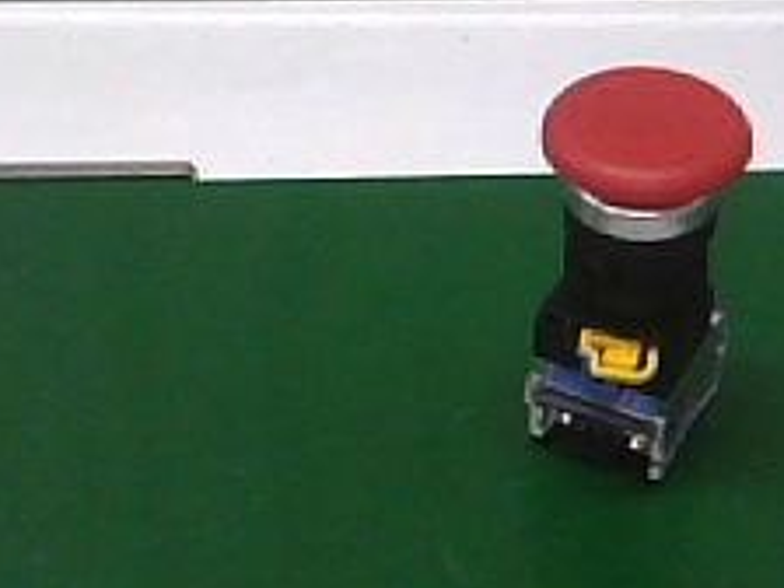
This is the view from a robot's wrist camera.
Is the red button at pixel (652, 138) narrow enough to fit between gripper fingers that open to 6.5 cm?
Yes

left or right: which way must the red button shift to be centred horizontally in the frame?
Left

